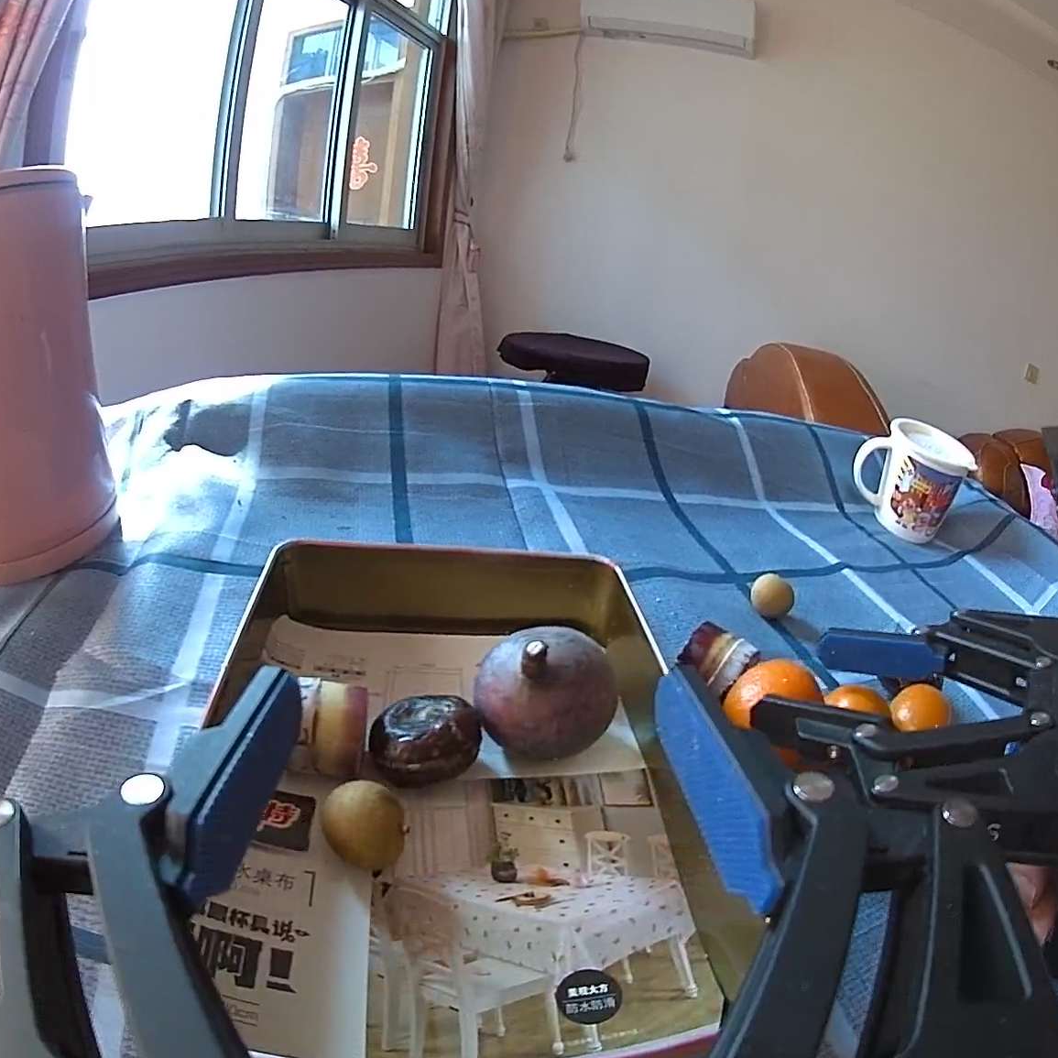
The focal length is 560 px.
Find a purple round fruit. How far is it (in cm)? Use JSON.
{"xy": [546, 693], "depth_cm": 17.6}
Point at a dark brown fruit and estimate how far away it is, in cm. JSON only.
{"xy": [425, 736], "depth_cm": 17.3}
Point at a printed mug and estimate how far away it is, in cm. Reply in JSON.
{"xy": [915, 493], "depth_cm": 40.6}
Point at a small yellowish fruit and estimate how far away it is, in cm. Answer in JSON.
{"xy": [364, 819], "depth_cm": 14.9}
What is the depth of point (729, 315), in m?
2.19
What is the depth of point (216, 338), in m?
1.24
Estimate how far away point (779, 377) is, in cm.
143.6
